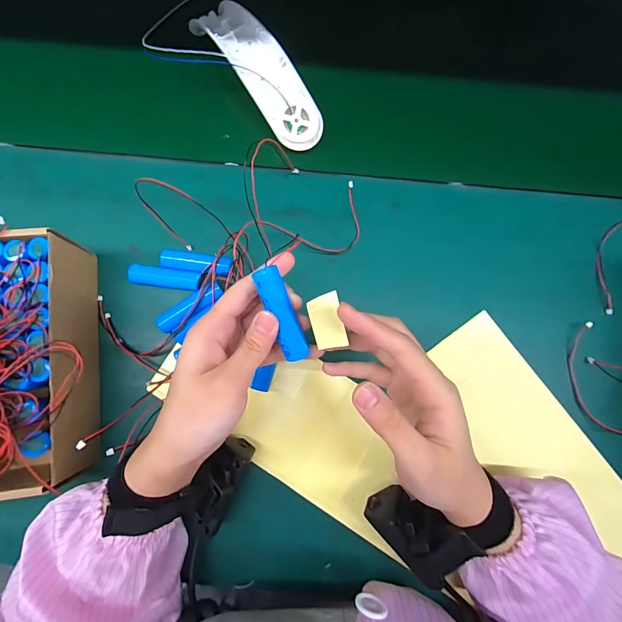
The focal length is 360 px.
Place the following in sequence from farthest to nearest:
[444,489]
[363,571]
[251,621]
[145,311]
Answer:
[145,311] > [363,571] > [251,621] > [444,489]

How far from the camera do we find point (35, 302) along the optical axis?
10.53 inches

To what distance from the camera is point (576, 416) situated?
13.68 inches

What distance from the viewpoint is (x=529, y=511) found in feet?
0.861

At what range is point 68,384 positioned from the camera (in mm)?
254

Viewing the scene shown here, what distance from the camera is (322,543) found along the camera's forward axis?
32.2 centimetres

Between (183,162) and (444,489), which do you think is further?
(183,162)

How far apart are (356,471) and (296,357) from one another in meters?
0.147

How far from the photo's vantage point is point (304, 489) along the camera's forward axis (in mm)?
330

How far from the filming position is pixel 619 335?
0.358 metres

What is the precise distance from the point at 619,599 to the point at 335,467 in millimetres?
210

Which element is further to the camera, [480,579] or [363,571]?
[363,571]

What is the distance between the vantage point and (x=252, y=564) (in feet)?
1.040

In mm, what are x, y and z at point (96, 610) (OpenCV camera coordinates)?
(-145, 201, 243)

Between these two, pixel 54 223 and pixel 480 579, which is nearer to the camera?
pixel 480 579

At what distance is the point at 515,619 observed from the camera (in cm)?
25.1

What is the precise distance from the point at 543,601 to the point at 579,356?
0.211 meters

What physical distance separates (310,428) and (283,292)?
6.32 inches

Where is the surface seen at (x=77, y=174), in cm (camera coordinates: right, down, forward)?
(-23.8, -13.9, 34.7)

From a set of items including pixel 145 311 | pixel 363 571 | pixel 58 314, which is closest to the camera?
pixel 58 314

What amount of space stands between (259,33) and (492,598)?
1.712ft

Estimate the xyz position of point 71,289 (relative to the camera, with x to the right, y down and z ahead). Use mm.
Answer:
(-206, -19, 298)

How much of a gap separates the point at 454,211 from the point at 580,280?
5.63 inches
